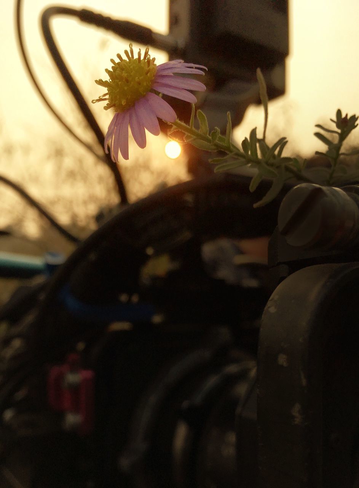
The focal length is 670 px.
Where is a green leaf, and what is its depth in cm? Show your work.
Location: (263, 97)
Edge pixels: (259, 68), (265, 139)
Size in the image = √((265 − 259)² + (139 − 68)²) = 71 px
Actual size ≈ 2.0 cm
Distance = focal length × actual size ÷ size in the image = 670 × 2.0 ÷ 71 = 18.9 cm
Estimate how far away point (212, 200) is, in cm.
21.7
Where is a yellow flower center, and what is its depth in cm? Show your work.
Location: (127, 80)
Edge pixels: (104, 109), (148, 48)
Size in the image = √((148 − 104)² + (109 − 48)²) = 75 px
Actual size ≈ 1.8 cm
Distance = focal length × actual size ÷ size in the image = 670 × 1.8 ÷ 75 = 16.1 cm
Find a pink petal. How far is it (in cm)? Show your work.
Location: (180, 82)
Edge pixels: (155, 77), (205, 87)
Size in the image = √((205 − 155)² + (87 − 77)²) = 51 px
Actual size ≈ 1.2 cm
Distance = focal length × actual size ÷ size in the image = 670 × 1.2 ÷ 51 = 15.8 cm
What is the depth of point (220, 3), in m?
0.205
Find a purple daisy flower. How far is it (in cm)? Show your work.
Location: (142, 97)
Edge pixels: (104, 150), (177, 59)
Size in the image = √((177 − 104)² + (150 − 59)²) = 117 px
Actual size ≈ 2.9 cm
Distance = focal length × actual size ÷ size in the image = 670 × 2.9 ÷ 117 = 16.6 cm
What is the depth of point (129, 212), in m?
0.222
